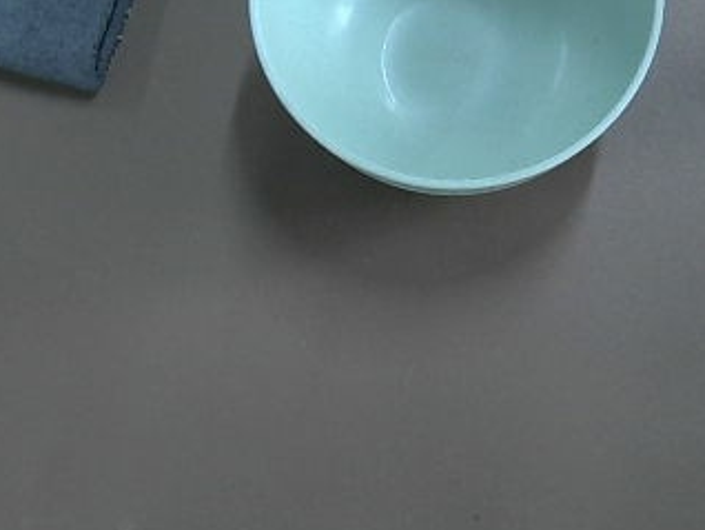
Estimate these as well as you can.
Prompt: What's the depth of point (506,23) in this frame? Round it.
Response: 38 cm

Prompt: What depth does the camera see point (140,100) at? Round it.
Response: 40 cm

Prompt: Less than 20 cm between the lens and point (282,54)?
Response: Nope

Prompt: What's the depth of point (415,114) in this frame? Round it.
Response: 38 cm

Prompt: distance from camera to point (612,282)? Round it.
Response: 37 cm

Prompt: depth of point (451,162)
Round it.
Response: 36 cm

